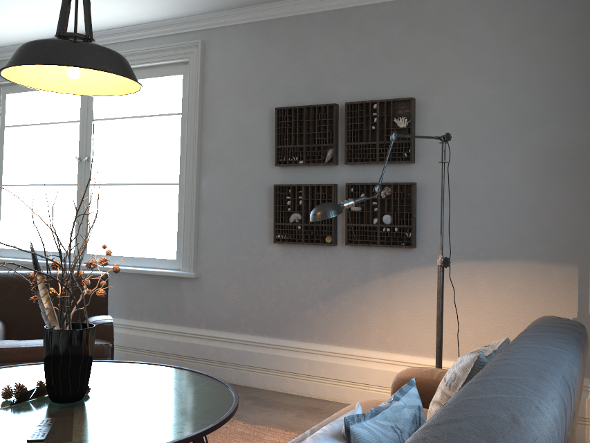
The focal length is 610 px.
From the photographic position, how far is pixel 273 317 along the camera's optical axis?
4371 mm

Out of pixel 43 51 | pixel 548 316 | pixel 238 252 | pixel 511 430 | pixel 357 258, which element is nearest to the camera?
pixel 511 430

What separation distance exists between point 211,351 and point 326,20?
252 centimetres

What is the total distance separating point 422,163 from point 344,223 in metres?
0.66

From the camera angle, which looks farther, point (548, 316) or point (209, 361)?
point (209, 361)

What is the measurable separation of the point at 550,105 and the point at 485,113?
37 centimetres

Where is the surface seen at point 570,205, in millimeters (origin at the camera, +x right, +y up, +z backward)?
(1566, 92, -3462)

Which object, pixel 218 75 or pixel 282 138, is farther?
pixel 218 75

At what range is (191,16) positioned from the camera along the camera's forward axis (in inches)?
184

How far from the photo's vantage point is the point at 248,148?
14.8 ft

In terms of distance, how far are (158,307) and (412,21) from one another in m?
2.85

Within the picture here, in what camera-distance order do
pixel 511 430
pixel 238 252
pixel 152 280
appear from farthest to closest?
pixel 152 280 → pixel 238 252 → pixel 511 430

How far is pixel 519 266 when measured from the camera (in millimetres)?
3586

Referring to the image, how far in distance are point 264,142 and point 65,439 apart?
2.88 m

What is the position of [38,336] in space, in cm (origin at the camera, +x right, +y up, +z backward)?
(-167, -75, -404)

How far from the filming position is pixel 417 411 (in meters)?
1.62

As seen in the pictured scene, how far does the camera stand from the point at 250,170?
4.49m

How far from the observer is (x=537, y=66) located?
356cm

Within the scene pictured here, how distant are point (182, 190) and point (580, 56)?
2.95 meters

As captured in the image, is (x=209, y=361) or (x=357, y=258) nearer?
(x=357, y=258)

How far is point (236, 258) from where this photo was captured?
453cm

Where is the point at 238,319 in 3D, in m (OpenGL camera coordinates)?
(-0.41, -0.72, -4.51)

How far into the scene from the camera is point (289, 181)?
4334mm
